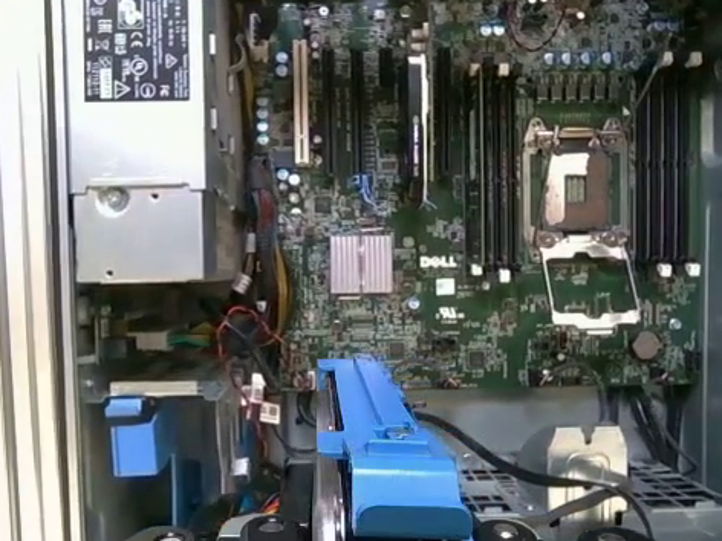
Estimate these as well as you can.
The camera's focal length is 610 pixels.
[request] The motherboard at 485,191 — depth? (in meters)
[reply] The depth is 0.447 m.
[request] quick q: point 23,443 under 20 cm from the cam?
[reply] No.
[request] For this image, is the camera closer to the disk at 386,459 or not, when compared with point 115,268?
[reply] Yes.
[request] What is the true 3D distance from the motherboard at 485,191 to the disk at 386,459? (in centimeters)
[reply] About 36.2 cm, straight-line.
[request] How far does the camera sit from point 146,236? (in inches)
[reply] 11.4 in from the camera.
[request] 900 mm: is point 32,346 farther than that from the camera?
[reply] No.
